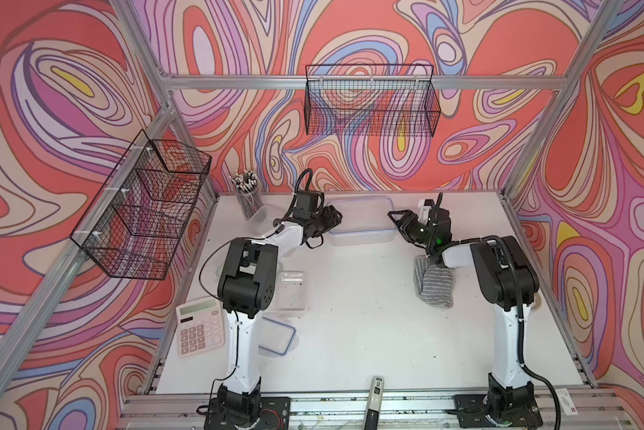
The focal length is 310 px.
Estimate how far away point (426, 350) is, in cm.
85.7
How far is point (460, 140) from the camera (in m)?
1.09
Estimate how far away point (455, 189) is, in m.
1.27
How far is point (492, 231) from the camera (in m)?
1.12
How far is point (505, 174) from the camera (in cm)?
121.1
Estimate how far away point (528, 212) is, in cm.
114.0
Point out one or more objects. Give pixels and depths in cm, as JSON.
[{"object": "small clear box blue lid", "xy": [290, 298], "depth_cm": 94.9}, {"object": "small blue rimmed lid", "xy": [274, 337], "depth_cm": 87.2}, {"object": "mesh pen cup", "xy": [245, 182], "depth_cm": 100.7}, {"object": "white calculator", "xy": [199, 325], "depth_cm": 86.3}, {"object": "aluminium frame rail", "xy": [168, 81], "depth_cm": 89.4}]
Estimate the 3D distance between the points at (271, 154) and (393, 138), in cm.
44.7
